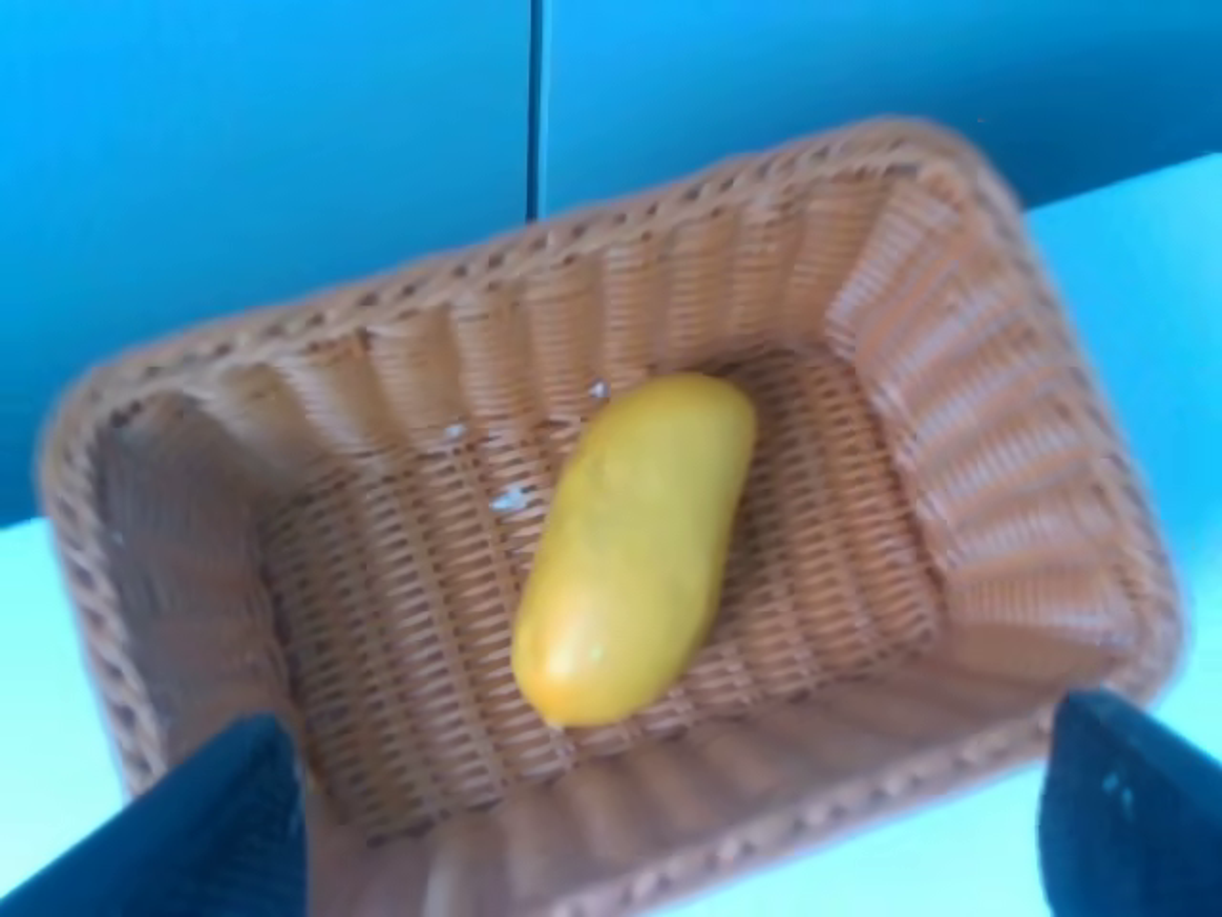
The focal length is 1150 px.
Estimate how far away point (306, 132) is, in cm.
36.9
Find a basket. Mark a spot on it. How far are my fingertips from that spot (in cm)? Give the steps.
Where the fingertips would meet: at (653, 748), depth ≈ 12.4 cm
Basket: at (1129, 572), depth ≈ 33.3 cm
Forward = object depth − fingertip depth = 33.3 − 12.4 = 20.9 cm
Right of the fingertips ≈ 14.1 cm
Down from the fingertips ≈ 0.0 cm
Straight-line distance = √(forward² + right² + down²) = √(20.9² + 14.1² + 0.0²) = 25.2 cm
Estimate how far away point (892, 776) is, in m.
0.313
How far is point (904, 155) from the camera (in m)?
0.354
